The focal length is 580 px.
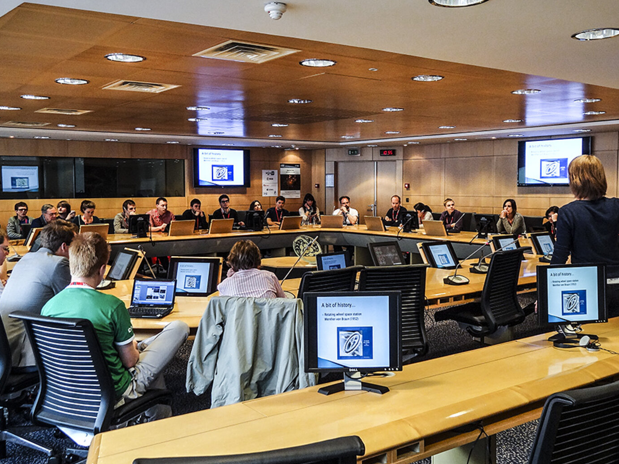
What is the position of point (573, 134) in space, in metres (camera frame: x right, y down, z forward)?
(5.27, -1.96, 11.56)

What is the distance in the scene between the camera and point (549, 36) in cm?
367

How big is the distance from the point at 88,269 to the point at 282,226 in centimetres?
760

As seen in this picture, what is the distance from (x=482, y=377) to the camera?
2.40 m

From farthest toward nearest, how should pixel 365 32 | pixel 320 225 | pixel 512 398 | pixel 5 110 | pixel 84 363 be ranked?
1. pixel 320 225
2. pixel 5 110
3. pixel 365 32
4. pixel 84 363
5. pixel 512 398

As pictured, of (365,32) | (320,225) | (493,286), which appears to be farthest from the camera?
(320,225)

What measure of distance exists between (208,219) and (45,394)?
9.28 meters

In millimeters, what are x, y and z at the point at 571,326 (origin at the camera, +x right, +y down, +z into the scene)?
(1363, 491, 3018)

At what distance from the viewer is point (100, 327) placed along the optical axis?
2.82 metres

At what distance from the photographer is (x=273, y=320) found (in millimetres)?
3105

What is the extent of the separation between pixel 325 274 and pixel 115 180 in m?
11.4

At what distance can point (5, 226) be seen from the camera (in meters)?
12.7

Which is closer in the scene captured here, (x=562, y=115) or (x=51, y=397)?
(x=51, y=397)

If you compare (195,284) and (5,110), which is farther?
(5,110)

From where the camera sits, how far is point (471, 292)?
16.2ft

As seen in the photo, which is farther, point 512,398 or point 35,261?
point 35,261

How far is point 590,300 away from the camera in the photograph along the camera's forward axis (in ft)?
9.98

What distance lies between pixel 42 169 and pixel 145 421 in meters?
11.0

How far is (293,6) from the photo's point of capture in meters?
3.00

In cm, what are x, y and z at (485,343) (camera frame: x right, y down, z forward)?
(176, 112, 582)

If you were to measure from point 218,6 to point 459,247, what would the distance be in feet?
20.2

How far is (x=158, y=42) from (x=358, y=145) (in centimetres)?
1185

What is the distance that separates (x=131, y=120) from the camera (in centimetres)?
914
